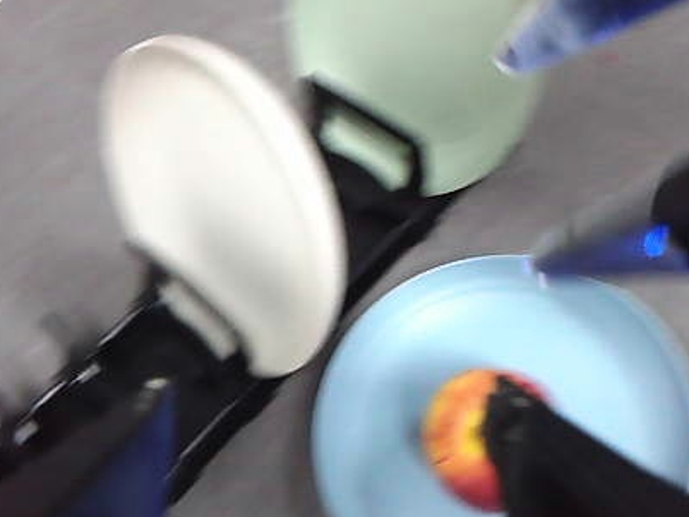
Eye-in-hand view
Q1. How far is the apple from where the picture was taken?
1. 15 inches
2. 24 inches
3. 10 inches
A1. 1

Q2. Determine if the end effector, advanced 4.9 inches along its pointing direction, would still be short of the blue plate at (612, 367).
1. No
2. Yes
A2. 2

Q3. you need to point at the apple - up or down in your camera picture?
1. up
2. down
A3. 2

